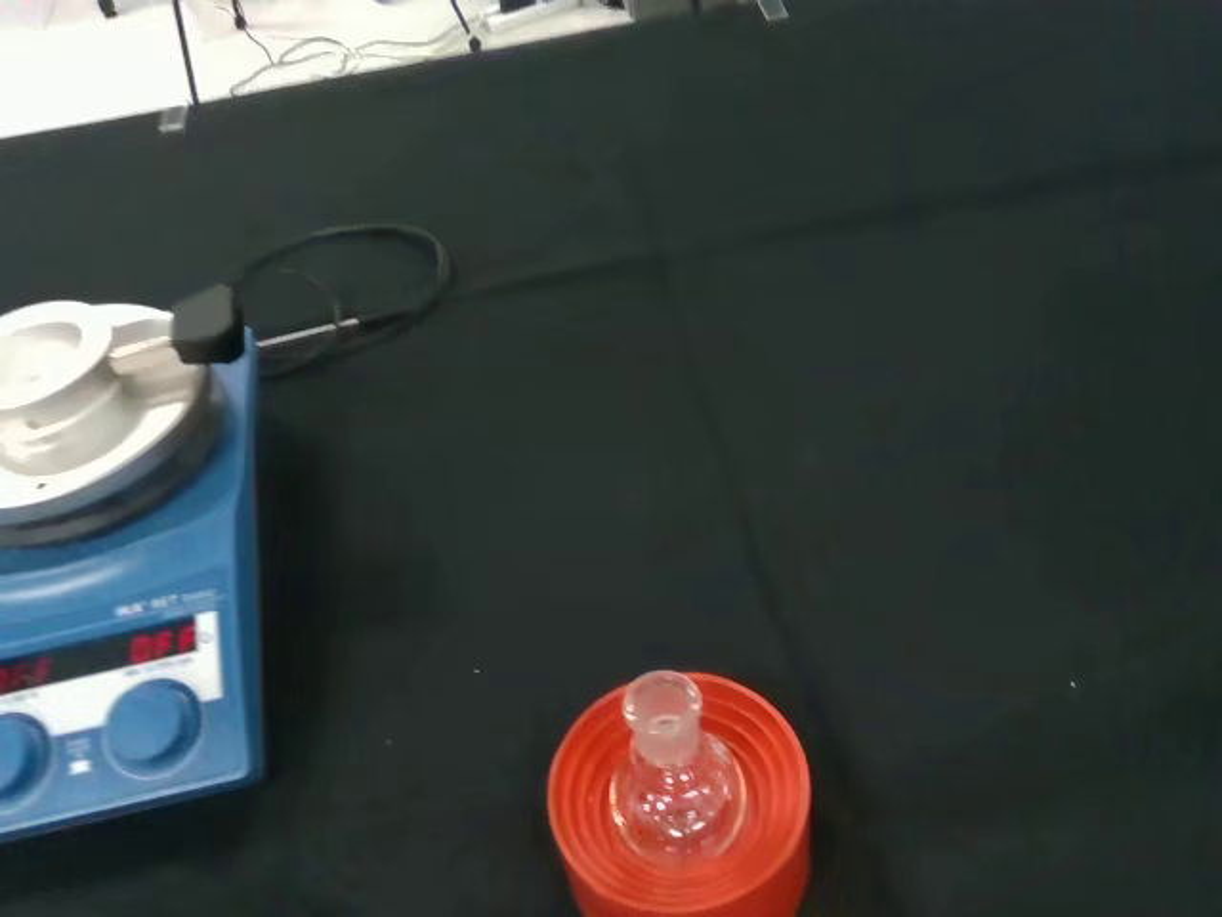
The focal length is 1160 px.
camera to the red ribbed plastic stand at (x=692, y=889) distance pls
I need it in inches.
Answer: Estimated at 15.8 inches.
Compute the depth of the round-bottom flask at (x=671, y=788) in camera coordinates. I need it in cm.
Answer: Estimated at 41.2 centimeters.
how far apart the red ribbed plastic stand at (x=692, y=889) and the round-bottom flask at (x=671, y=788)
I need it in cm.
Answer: They're about 3.4 centimeters apart.
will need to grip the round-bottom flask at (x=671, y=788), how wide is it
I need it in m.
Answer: I'd say 0.042 meters.
